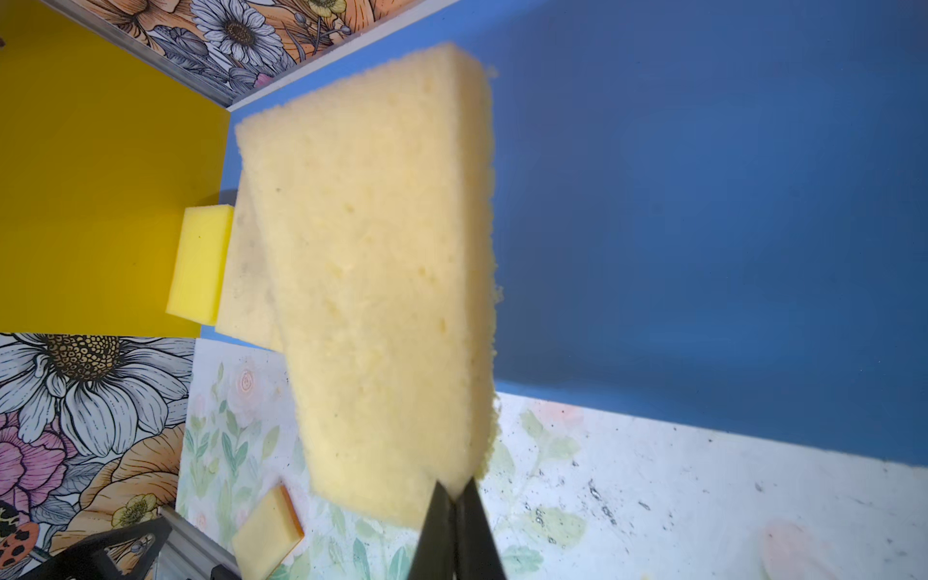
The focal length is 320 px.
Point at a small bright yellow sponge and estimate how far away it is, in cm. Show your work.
Pixel: (198, 267)
Opposite edges: (190, 319), (211, 206)
Apparent size = √((211 − 190)² + (319 − 206)²) = 115 px
Real size ≈ 8.3 cm
Distance from the camera = focal length × real size ÷ apparent size = 320 × 8.3 ÷ 115 = 23.1 cm
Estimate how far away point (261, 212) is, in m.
0.10
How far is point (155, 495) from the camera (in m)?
0.59
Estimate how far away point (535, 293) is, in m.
0.14
